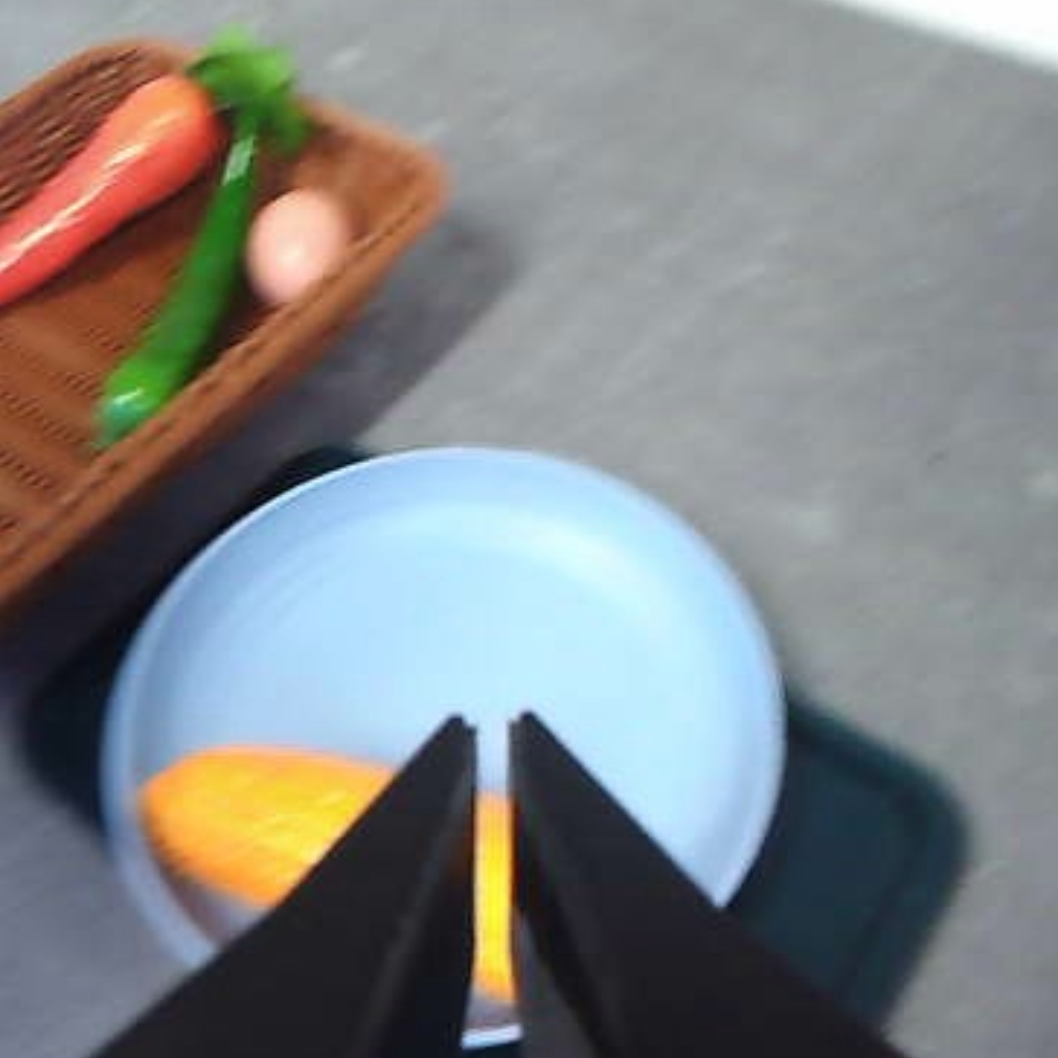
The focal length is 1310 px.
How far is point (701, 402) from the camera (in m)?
0.53
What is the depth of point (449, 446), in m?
0.51
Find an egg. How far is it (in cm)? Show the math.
Location: (303, 225)
Endpoints: (249, 278), (338, 204)
Span in the image = √((338 − 249)² + (278 − 204)²) = 116 px
True span ≈ 4.8 cm
Distance from the camera = focal length × true span ÷ span in the image = 1310 × 4.8 ÷ 116 = 54.2 cm
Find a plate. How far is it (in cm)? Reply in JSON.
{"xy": [414, 588], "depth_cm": 45.4}
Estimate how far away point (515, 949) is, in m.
0.11
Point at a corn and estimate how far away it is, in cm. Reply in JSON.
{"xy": [239, 818], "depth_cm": 35.6}
